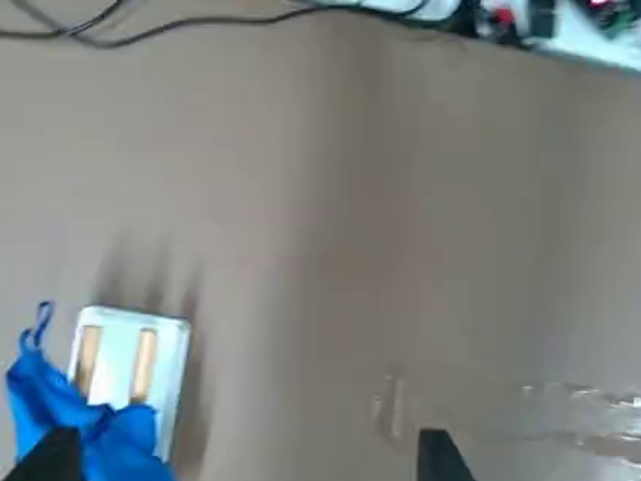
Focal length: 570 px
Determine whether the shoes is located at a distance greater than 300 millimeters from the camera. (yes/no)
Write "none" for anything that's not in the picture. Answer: none
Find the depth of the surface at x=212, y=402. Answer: About 560 millimeters.
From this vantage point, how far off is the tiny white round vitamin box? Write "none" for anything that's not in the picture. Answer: none
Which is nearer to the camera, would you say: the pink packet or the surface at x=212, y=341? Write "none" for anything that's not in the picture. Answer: none
